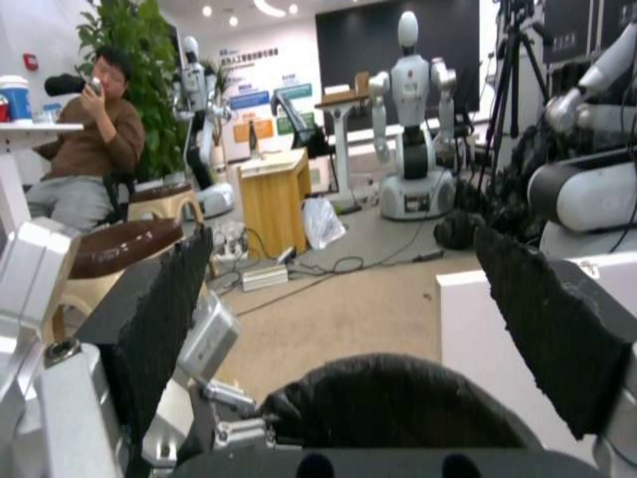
From where the camera sits, does the point at (303, 200) lie nearer than the point at (559, 172)? No
Which is the far one, the point at (519, 386) or the point at (49, 40)? point at (49, 40)
Tell me the distance from the camera to the point at (411, 158). Use metres. Digits only. 2.27
Estimate depth: the point at (36, 52). Use metres. Digits only. 2.92
Range to the point at (352, 238)? Use metres. Digits only. 2.25
